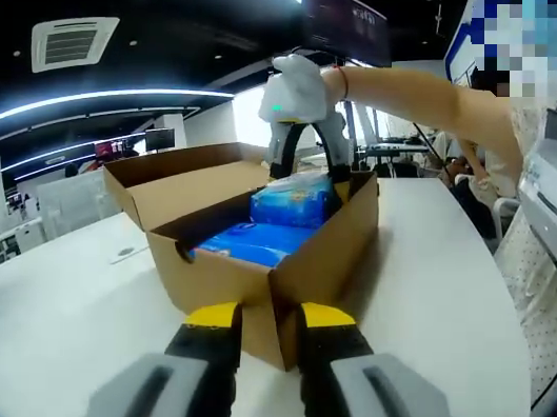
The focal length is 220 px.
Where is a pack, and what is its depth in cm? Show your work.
Pixel: (293, 199)
Edge pixels: (254, 194), (328, 201)
Span in pixels = √((328 - 254)² + (201 - 194)²) = 74 px
Real span ≈ 8.9 cm
Distance from the camera = focal length × real span / span in pixels = 220 × 8.9 / 74 = 26.5 cm
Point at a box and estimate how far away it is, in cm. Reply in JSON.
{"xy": [227, 273], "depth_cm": 12.2}
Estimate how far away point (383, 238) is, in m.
0.299
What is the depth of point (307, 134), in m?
4.468
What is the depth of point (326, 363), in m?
0.060
